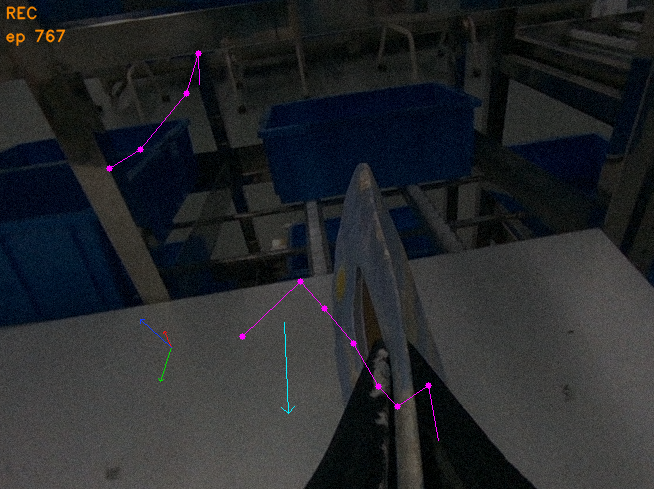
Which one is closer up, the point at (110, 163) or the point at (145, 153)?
the point at (110, 163)

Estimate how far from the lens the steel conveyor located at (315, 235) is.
88.5 centimeters

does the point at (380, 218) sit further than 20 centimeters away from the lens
no

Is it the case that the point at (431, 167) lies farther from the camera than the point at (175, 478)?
yes

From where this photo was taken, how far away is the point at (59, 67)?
45.3 centimeters

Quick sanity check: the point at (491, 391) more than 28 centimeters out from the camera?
yes

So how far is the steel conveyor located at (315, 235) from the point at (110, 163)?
42.7 centimeters

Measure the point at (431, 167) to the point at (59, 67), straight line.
76.3 centimeters

